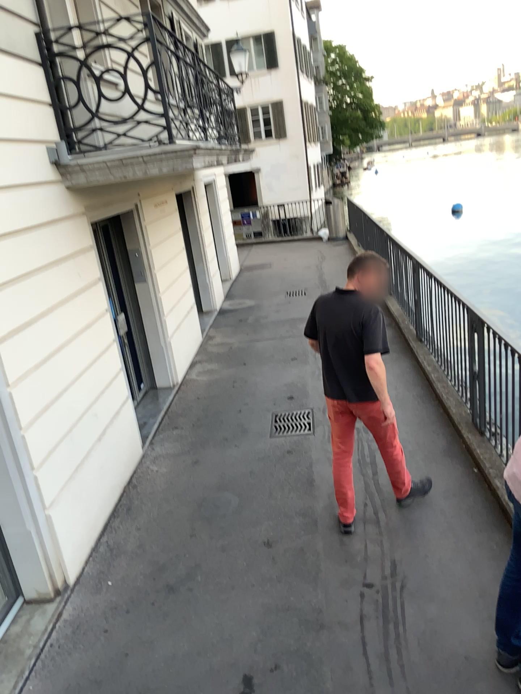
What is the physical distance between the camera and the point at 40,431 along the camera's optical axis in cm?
354

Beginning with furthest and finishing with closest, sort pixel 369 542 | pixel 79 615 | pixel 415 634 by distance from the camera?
1. pixel 369 542
2. pixel 79 615
3. pixel 415 634

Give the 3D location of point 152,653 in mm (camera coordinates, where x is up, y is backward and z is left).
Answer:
(-1653, -3092, 587)

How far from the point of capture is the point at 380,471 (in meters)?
4.25

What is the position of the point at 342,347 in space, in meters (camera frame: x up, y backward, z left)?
(-0.01, -3.41, -0.47)

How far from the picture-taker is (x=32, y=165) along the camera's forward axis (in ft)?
12.7

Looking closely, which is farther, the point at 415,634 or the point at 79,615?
the point at 79,615

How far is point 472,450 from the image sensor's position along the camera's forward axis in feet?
14.7

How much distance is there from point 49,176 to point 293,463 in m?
2.92

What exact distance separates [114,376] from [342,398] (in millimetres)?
2226

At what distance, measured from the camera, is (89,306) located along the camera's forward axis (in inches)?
179

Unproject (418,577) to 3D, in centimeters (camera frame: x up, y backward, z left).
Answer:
(-135, -335, -91)

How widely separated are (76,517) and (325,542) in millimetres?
1677

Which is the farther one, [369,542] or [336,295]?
[369,542]

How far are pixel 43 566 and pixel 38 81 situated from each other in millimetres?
3234

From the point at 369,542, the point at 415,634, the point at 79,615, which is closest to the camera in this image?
the point at 415,634

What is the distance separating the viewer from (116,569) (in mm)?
3777

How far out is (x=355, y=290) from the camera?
3416mm

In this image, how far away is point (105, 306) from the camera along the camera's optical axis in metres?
4.93

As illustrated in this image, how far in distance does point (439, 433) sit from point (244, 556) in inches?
81.2

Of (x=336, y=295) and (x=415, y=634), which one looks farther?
(x=336, y=295)

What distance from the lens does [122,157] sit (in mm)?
4316

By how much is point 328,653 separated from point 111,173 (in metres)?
3.55
